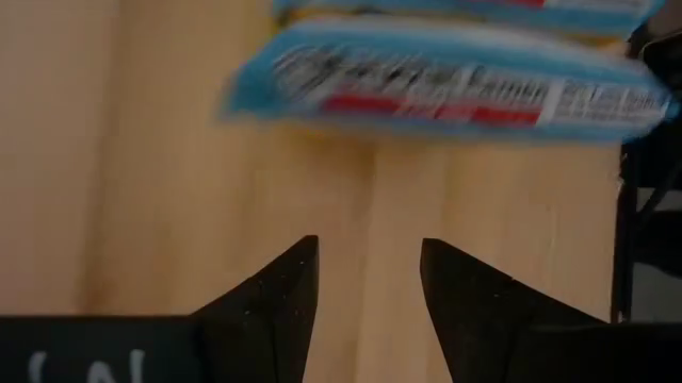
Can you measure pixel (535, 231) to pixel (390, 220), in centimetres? I get 10.5 centimetres.
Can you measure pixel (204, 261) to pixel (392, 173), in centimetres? I get 11.0 centimetres.
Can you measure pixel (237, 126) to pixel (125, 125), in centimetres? I get 5.0 centimetres.
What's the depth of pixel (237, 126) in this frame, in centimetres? Pixel (237, 126) sits about 17.4 centimetres away.
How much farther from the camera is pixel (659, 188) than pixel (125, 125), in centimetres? 8.5 centimetres.
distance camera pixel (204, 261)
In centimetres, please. It's roughly 16.7 centimetres from the lens.
